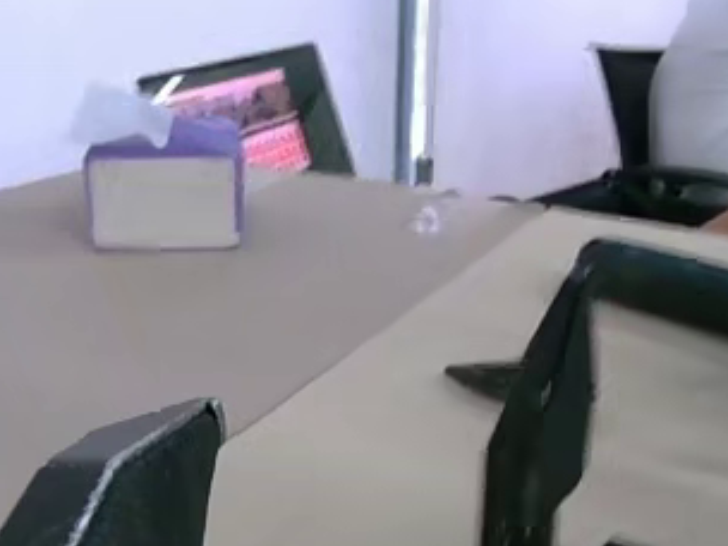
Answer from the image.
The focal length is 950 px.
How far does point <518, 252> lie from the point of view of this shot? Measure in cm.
66.4
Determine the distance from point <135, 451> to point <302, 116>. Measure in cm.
107.3
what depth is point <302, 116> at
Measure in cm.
113.4
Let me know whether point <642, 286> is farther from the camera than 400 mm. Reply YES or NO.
YES
